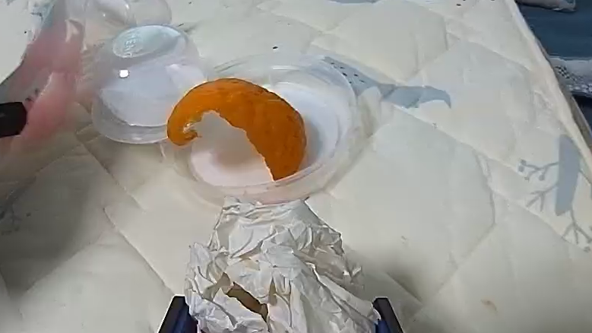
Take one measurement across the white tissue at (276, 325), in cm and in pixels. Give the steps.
Actual size ≈ 4.0 cm
Edge pixels: (199, 328), (375, 323)
Apparent size = √((375 - 199)² + (328 - 323)²) = 176 px
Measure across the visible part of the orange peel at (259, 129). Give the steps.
Actual size ≈ 5.7 cm
Edge pixels: (179, 101), (306, 146)
Apparent size = √((306 - 179)² + (146 - 101)²) = 135 px
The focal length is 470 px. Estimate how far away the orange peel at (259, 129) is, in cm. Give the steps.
Distance = focal length · actual size / apparent size = 470 · 5.7 / 135 = 19.8 cm
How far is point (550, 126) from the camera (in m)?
0.200
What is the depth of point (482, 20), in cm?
27.0
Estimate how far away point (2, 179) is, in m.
0.249
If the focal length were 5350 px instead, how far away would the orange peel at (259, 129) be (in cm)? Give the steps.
Distance = focal length · actual size / apparent size = 5350 · 5.7 / 135 = 225.9 cm
